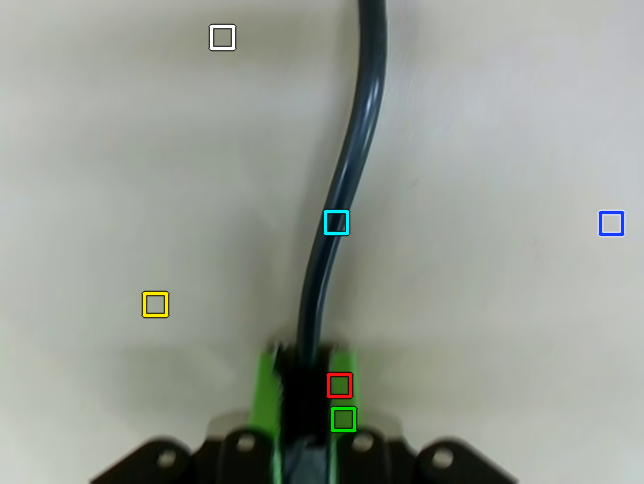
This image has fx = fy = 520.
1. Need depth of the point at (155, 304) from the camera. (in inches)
About 6.0 inches
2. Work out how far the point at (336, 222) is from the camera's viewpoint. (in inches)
About 5.4 inches
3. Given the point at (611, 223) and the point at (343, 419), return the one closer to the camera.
The point at (343, 419)
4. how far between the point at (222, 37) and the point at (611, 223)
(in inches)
About 5.1 inches
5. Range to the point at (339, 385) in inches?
About 5.0 inches
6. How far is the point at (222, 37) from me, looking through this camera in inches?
About 5.0 inches
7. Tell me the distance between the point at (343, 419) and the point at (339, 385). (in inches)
About 0.5 inches
